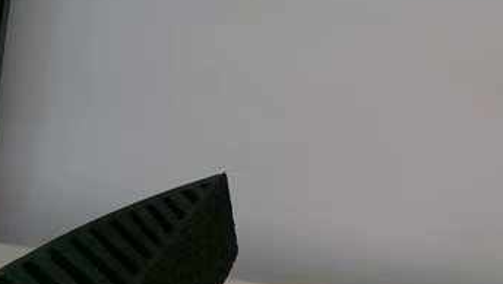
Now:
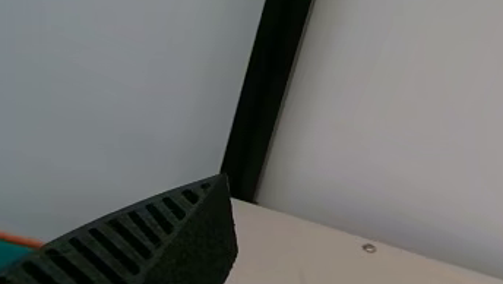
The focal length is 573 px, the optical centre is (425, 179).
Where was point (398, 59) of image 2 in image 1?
[152, 47]
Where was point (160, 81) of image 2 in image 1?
out of view
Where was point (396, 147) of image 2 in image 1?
[167, 152]
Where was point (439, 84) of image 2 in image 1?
[211, 76]
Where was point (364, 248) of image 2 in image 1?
hidden
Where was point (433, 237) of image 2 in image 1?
hidden
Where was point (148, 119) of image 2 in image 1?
out of view
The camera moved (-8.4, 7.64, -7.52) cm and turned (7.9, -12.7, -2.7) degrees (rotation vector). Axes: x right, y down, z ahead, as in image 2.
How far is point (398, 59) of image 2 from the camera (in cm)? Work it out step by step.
Same point in image 1: (152, 47)
Lens distortion: small
With the camera's turn undone = (152, 47) rotated by (-7.9, 12.7, 2.7) degrees = (303, 126)
Disparity in x = 303 − 398 = -95 px
Pixels from centre = 303 − 425 = -122 px
Depth = (focal length × move right − pixels from centre × move ahead) / disparity = (573 × (-8.4) − (-122) × (-7.52)) / (-95) = (-4813.2 − 917.44) / (-95) = -5730.64 / (-95) = 60.3 cm
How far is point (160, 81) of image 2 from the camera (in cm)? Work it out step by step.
Same point in image 1: out of view, so can't triangulate
Depth ≈ 58.0 cm
